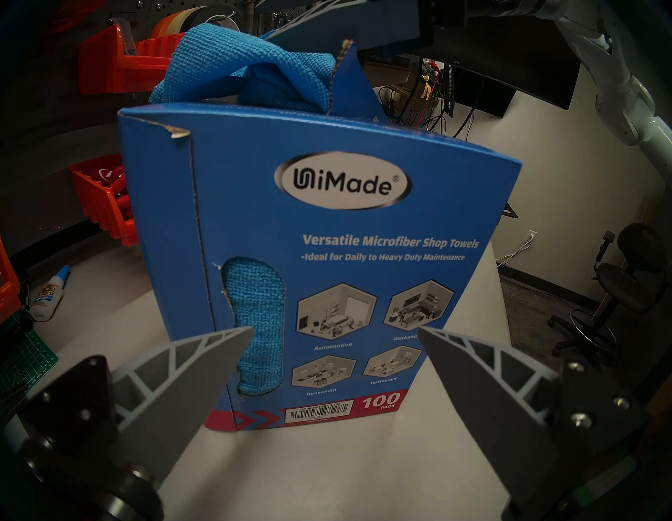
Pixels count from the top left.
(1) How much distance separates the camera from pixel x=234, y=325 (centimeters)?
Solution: 13.4 cm
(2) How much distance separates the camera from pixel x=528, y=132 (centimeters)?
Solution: 180.7 cm
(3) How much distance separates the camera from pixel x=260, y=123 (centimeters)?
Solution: 8.7 cm
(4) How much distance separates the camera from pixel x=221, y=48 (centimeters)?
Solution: 9.5 cm
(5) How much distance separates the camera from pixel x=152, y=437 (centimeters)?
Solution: 5.2 cm
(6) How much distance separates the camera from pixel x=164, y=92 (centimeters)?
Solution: 10.7 cm
